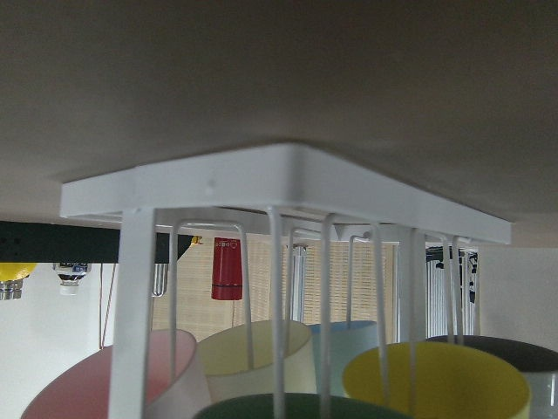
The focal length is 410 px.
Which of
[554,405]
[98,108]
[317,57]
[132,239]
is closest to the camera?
[317,57]

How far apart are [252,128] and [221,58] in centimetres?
2.9

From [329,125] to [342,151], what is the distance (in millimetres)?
19

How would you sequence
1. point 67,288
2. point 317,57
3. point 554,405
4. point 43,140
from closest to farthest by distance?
point 317,57, point 43,140, point 554,405, point 67,288

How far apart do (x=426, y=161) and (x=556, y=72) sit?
0.05m

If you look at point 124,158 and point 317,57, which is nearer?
point 317,57

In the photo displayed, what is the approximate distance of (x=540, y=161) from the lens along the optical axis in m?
0.10

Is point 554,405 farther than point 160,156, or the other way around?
point 554,405

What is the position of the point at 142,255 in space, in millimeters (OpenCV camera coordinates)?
(-42, 13, 123)

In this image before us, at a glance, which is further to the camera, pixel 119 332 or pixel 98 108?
pixel 119 332

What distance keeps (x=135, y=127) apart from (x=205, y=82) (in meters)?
0.03

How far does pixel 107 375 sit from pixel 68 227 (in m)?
0.38

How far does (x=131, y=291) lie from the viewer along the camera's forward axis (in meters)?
0.12

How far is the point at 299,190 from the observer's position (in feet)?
0.30

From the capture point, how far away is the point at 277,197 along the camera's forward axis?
0.09m

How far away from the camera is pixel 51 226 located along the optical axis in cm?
49.2

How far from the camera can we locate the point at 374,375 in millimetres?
196

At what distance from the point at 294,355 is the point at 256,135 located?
15.3 centimetres

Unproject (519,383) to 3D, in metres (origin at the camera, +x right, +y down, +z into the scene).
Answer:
(0.100, 0.072, 0.168)

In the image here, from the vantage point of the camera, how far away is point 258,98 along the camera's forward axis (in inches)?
2.59

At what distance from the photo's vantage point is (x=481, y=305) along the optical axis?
1138mm

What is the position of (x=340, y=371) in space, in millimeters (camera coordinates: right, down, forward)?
(38, 100, 254)

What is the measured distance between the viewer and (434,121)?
0.241 feet
